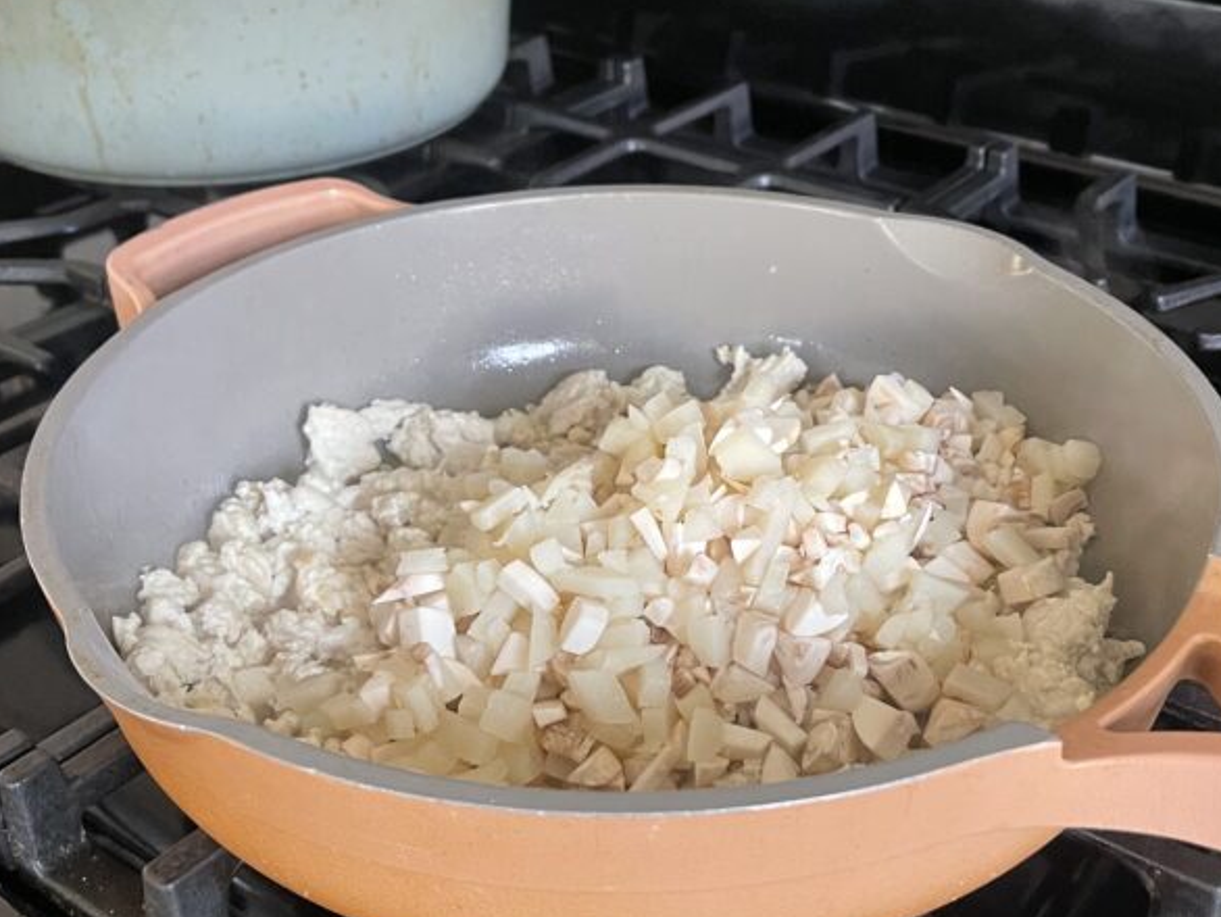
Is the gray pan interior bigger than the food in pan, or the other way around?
The gray pan interior
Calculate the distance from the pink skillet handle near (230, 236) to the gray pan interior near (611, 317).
98 mm
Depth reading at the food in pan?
592 mm
